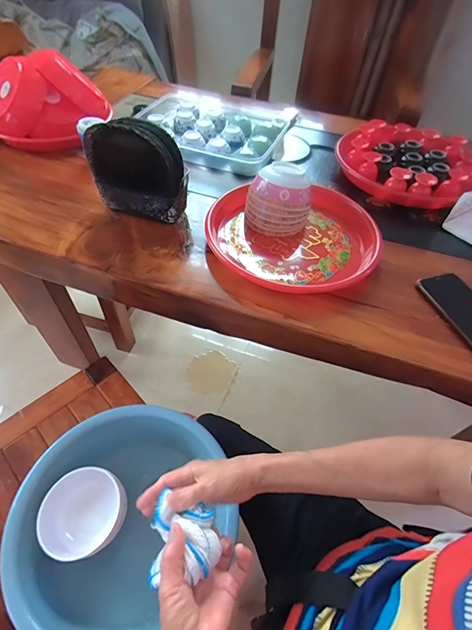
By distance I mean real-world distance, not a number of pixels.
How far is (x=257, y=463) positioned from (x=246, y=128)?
2.597 feet

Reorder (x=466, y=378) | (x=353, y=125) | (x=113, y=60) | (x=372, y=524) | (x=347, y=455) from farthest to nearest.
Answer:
(x=113, y=60), (x=353, y=125), (x=372, y=524), (x=466, y=378), (x=347, y=455)

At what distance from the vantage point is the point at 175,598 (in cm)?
32.2

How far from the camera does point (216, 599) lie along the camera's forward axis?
1.130 ft

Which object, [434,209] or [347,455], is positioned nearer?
[347,455]

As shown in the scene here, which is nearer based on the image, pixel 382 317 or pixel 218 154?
pixel 382 317

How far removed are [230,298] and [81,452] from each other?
34.8 centimetres

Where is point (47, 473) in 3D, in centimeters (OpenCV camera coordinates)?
(-28.8, 24.1, 52.1)

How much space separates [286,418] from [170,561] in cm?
85.7

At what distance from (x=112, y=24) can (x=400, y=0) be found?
131.2 cm

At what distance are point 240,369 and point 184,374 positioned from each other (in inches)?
8.03

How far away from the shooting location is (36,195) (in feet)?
2.155

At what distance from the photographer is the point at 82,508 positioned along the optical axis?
1.722 ft

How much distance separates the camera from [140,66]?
1.759 metres

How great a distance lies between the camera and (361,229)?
624 mm

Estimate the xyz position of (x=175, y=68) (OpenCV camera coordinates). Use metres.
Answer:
(-0.363, -1.490, 2.065)

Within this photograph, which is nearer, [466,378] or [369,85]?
[466,378]

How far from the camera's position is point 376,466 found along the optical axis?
0.384 m

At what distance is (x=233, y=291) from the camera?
52.1 cm

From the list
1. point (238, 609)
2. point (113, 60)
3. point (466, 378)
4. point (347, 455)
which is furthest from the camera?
point (113, 60)

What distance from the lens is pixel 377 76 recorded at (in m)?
1.721

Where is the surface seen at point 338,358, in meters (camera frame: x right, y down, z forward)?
(0.152, 0.063, 0.504)

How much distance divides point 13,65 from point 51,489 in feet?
2.735
